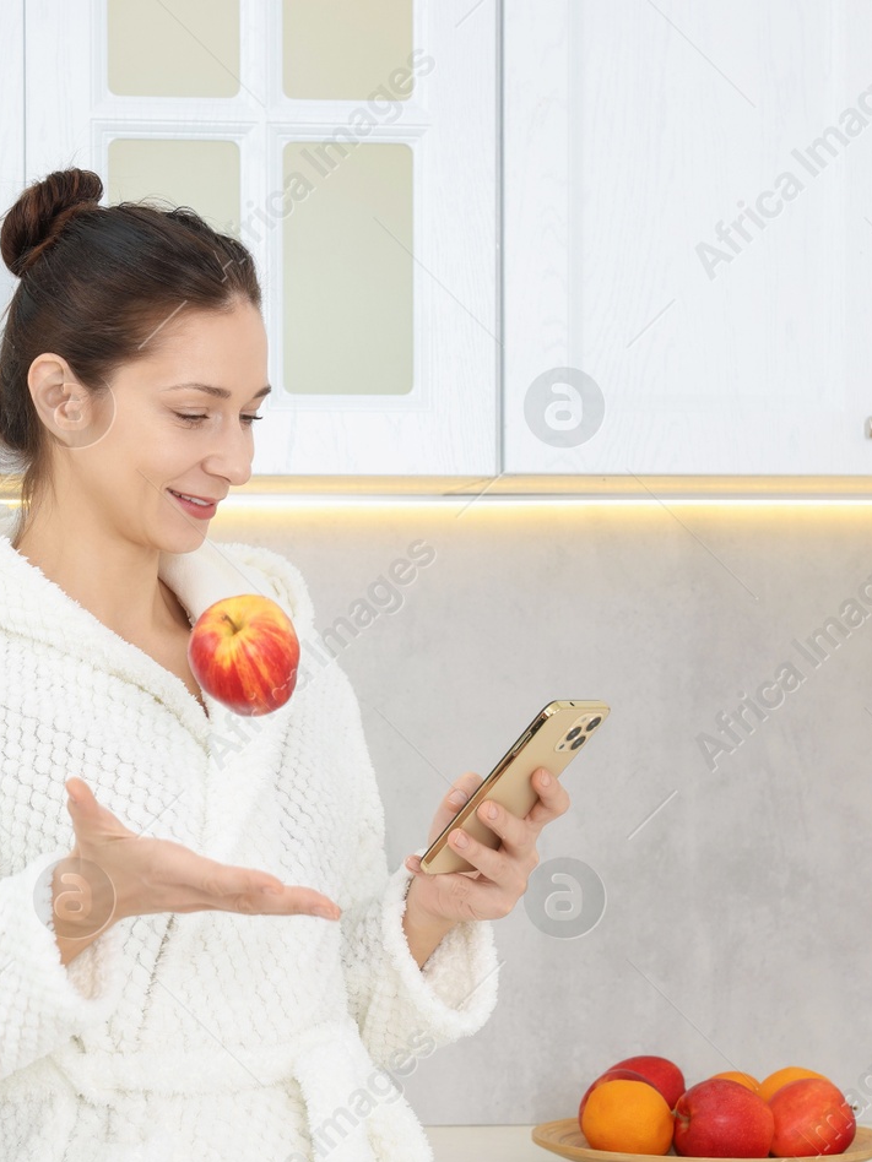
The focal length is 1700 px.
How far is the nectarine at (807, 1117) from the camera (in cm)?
157.2
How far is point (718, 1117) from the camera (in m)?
1.563
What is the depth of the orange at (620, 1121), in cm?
158.6
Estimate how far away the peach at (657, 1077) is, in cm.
168.4
